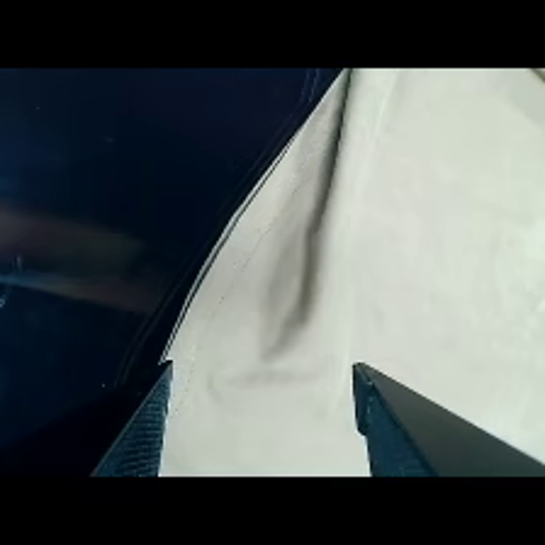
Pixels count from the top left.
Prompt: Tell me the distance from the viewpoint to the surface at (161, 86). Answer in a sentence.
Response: The depth is 27.5 cm.

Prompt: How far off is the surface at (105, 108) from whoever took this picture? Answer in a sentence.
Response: It's roughly 26.5 cm from the lens.

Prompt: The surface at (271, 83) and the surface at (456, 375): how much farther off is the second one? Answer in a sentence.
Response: My estimate is 12.4 cm.

